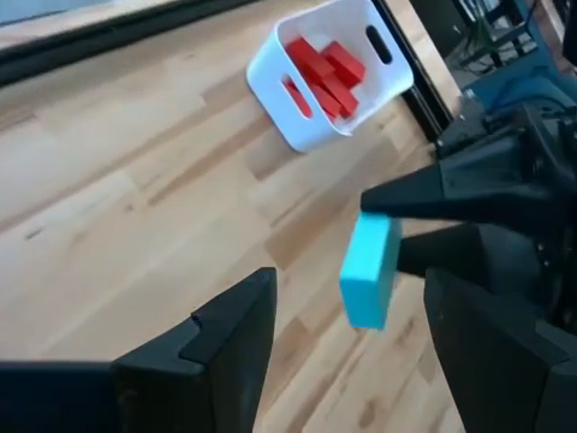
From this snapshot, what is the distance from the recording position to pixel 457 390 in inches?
3.34

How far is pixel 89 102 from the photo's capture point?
0.36 metres

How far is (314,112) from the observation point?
417 millimetres

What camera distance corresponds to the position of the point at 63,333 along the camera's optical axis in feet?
1.02

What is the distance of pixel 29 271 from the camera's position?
1.019ft

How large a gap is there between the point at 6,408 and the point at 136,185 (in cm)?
35.3

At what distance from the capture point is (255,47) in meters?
0.48

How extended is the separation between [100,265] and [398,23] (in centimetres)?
60.4

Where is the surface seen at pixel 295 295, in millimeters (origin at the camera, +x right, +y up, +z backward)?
(8, -88, -434)

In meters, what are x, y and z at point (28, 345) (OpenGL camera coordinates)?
(-0.190, -0.095, -0.300)

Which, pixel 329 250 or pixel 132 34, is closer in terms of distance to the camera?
pixel 132 34

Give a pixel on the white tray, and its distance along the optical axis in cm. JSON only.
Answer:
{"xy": [284, 72], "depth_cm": 41.5}

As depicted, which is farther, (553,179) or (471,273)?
(471,273)

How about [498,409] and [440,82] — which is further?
[440,82]

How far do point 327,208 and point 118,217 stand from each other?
24.0 cm

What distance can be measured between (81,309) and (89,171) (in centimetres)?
11.6

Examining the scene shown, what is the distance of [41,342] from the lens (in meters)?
0.30

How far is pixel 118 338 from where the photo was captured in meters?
0.33
